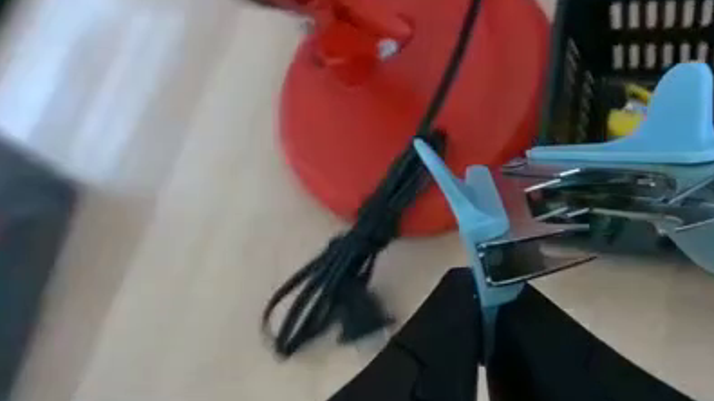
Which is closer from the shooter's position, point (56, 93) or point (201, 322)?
point (201, 322)

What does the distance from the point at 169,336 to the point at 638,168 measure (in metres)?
0.281

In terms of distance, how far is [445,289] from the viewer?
0.094m

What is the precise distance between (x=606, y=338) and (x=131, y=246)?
26.5 centimetres

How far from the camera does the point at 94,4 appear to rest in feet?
1.512

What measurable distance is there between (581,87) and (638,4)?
4.0 cm

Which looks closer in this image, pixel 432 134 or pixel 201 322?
pixel 432 134

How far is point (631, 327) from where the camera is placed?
0.225 m

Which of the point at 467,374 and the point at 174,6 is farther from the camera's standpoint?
the point at 174,6

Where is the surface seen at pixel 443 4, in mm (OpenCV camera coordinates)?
(44, -99, 290)

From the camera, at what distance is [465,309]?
0.084 m

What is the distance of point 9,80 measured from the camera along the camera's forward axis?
469 millimetres

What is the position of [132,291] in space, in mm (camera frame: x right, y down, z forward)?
(-124, 51, 343)

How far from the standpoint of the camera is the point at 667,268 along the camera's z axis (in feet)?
0.744

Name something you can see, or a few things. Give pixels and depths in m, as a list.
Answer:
- light-blue staple remover [631,186]: 0.093 m

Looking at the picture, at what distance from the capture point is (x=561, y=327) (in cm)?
7.7

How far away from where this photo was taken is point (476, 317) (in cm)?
8.3

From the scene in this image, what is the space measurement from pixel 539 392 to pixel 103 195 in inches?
14.23
